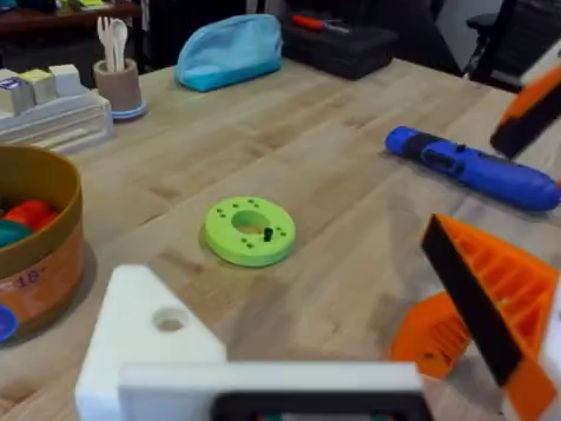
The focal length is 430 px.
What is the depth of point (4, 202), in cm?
37.3
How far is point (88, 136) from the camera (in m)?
0.550
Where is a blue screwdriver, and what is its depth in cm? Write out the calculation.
Location: (481, 170)
Opposite edges: (468, 187), (480, 150)
Apparent span = sqrt((480 - 468)^2 + (187 - 150)^2) = 39 px
True span: about 4.6 cm
Depth = focal length * true span / apparent span = 430 * 4.6 / 39 = 50.7 cm
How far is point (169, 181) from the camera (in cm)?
50.1
